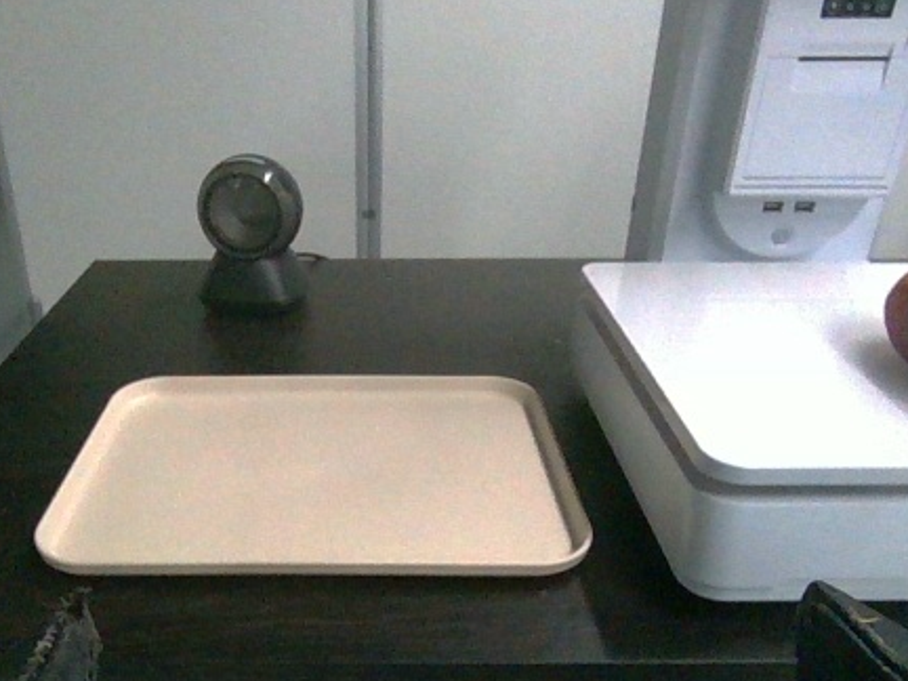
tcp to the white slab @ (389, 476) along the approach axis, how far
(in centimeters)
36.7

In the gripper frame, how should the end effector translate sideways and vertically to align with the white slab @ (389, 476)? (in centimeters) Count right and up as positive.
0.9, -21.3

